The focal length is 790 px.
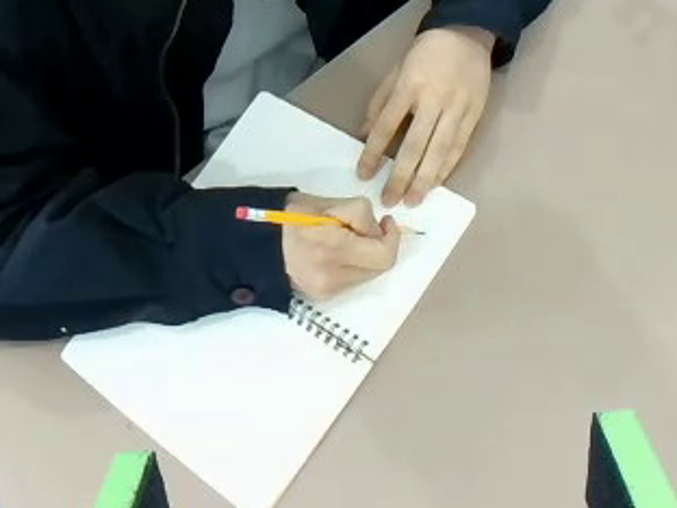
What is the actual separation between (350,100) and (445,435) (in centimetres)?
28.0

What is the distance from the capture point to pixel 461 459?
1.728 feet

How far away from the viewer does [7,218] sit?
1.792ft

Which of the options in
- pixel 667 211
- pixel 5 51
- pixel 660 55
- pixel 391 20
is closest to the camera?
pixel 5 51

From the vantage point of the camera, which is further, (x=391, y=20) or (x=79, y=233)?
(x=391, y=20)

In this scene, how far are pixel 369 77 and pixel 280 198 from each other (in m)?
0.153

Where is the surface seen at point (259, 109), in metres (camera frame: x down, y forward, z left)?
(-0.121, 0.649, 0.066)

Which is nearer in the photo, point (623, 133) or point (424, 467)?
point (424, 467)

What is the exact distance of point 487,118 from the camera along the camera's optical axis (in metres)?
0.613

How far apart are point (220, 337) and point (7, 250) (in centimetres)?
17.2

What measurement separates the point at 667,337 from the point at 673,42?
256 millimetres

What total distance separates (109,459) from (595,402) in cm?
35.7

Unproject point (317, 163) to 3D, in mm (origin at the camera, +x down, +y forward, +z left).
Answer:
(-71, 621, 16)

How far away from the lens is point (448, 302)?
1.861 ft

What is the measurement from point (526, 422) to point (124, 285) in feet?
0.974

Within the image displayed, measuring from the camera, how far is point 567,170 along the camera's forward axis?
0.587 m

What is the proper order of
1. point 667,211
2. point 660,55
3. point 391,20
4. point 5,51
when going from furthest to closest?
point 391,20 → point 660,55 → point 667,211 → point 5,51

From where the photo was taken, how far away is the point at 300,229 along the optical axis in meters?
0.523

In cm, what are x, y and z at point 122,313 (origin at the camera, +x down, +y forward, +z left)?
(4.5, 56.2, 15.8)

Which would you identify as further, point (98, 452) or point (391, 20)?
point (391, 20)

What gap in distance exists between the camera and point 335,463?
21.20 inches

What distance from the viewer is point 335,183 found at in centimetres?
61.4

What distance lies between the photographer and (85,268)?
0.534m
